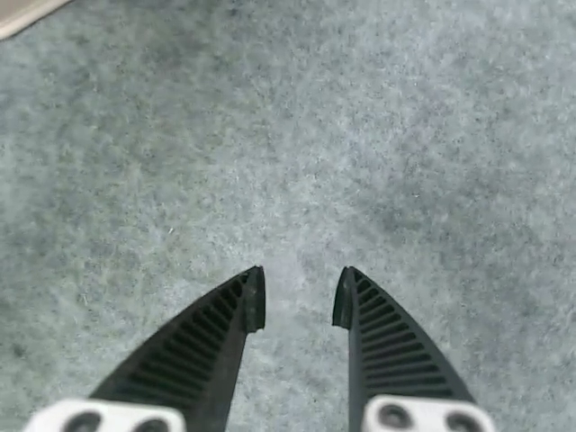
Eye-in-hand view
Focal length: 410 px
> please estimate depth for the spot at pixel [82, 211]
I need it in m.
0.213 m.
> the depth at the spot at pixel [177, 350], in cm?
9.2 cm.
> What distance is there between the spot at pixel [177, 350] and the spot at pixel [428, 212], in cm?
16.7 cm.
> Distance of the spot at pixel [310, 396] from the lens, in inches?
8.8 in.
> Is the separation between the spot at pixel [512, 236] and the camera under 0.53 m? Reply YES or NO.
YES.
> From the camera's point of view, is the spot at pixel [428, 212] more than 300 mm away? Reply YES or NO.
NO.
